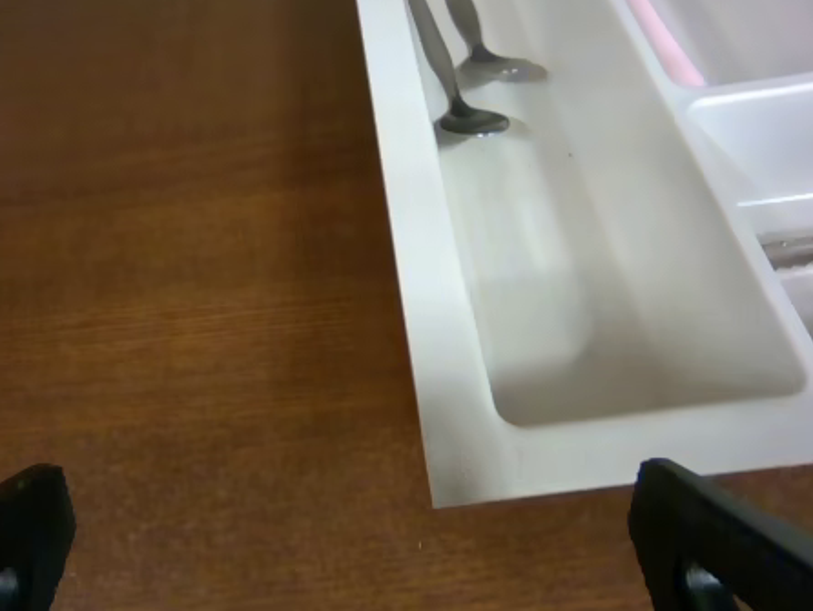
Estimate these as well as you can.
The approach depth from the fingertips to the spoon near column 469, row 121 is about 18.4 cm.
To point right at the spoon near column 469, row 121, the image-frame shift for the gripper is up.
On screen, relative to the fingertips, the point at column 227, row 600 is lower.
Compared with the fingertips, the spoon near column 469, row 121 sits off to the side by 4.8 cm right.
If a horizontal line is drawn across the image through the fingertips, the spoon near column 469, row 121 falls above it.
